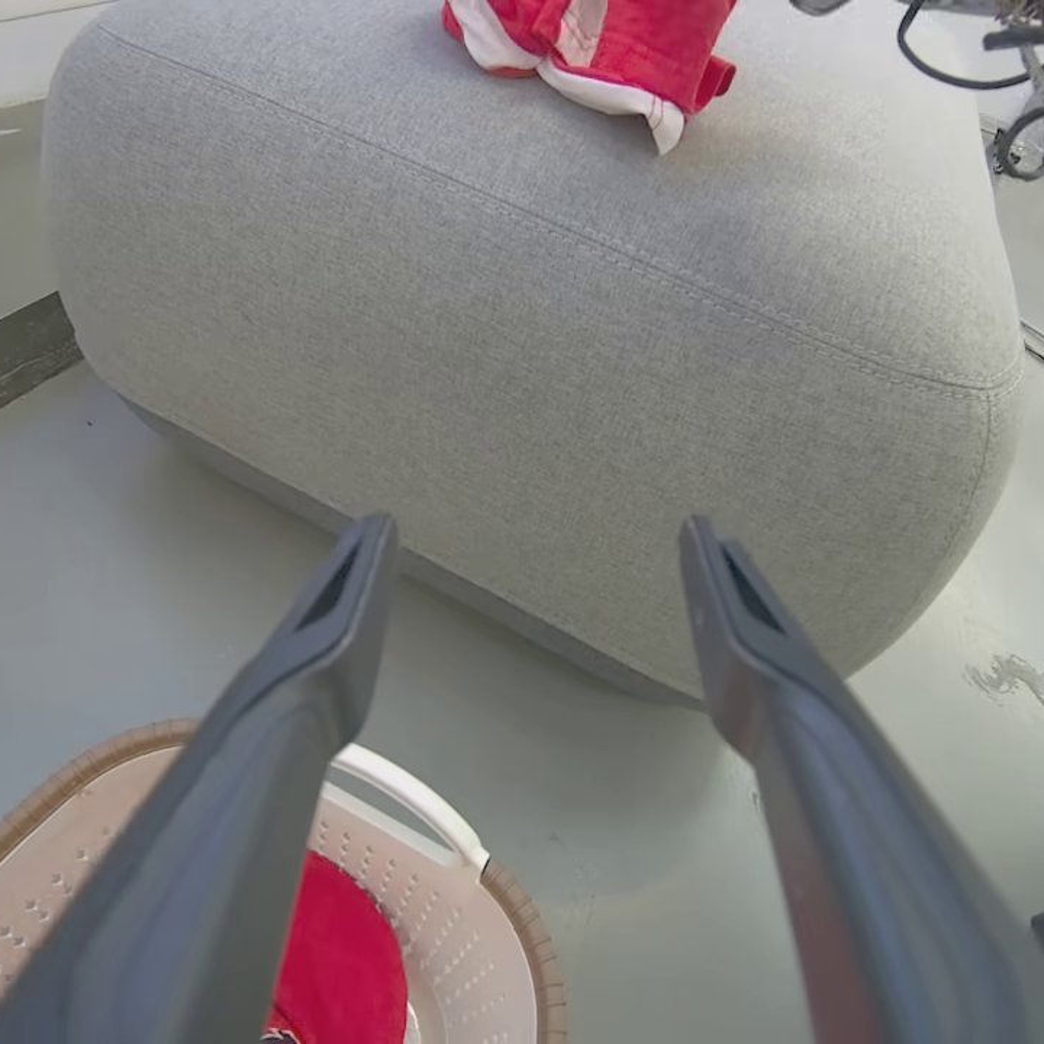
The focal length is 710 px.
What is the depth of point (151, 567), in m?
0.498
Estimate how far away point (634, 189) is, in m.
0.308
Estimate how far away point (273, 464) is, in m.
0.426
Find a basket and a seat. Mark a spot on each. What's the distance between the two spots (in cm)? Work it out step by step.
Basket: pixel (444, 928), depth: about 31.9 cm
Seat: pixel (528, 289), depth: about 30.6 cm
Gap in the image plane: about 29.1 cm
Depth gap = 31.9 - 30.6 = 1.3 cm
Total distance = sqrt(gap in the image plane^2 + depth gap^2) = sqrt(29.1^2 + 1.3^2) = 29.1 cm
